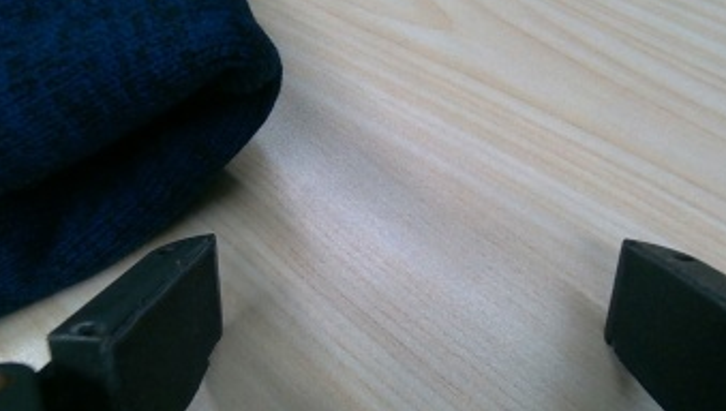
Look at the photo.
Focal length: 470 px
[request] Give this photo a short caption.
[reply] Gripper over a table beside folded fabric
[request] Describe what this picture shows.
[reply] A close view from a gripper camera shows a light wood-grain surface with folded dark blue knitted fabric at the upper left and a black gripper finger on each side.
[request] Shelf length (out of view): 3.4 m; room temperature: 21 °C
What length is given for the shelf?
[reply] 3.4 m
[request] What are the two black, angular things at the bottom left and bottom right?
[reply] They look like the two fingers of the gripper that the camera is mounted on.
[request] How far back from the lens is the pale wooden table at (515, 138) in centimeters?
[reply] 12.8
